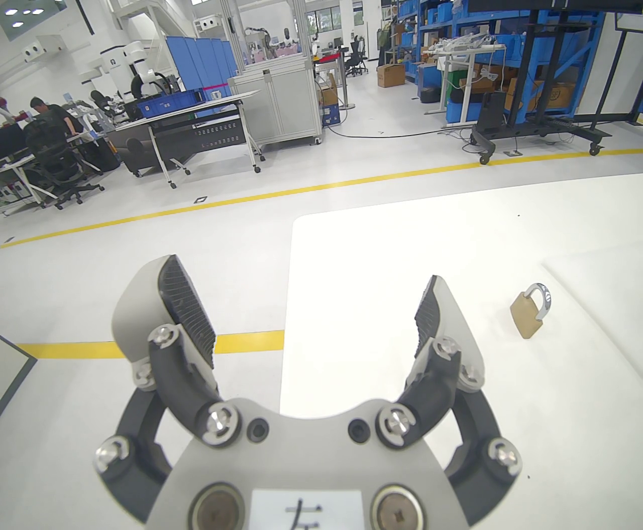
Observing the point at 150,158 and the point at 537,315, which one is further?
the point at 150,158

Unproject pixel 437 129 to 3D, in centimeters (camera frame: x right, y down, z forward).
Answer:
(143.8, -157.7, 270.0)

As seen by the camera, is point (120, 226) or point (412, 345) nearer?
point (412, 345)

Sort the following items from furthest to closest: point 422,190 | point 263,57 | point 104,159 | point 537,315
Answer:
1. point 104,159
2. point 263,57
3. point 422,190
4. point 537,315

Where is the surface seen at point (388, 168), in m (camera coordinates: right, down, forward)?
(0.699, -0.898, 2.198)

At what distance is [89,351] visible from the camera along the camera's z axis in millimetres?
1280

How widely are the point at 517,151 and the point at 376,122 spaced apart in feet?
5.87

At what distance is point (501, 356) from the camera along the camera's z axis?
26.1 cm

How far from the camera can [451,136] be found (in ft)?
8.15

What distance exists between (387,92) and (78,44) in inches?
260.63

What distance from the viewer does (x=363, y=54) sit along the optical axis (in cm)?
591.5

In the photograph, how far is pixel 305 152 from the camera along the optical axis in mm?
2856

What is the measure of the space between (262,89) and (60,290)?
2.74 metres

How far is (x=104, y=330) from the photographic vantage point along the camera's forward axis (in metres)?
1.38

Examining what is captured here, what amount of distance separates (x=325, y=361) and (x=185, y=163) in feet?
12.86

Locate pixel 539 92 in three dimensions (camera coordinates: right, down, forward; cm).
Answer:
(218.8, -167.8, 208.6)

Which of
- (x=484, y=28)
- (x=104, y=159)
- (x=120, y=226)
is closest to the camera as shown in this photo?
(x=120, y=226)

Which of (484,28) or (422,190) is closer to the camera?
(422,190)

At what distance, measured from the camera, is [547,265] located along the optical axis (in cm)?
33.0

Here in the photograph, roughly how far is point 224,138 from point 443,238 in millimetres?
2877

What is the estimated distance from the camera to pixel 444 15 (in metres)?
3.07

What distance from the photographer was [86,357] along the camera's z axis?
1.26m

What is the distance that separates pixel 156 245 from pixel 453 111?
3409 millimetres
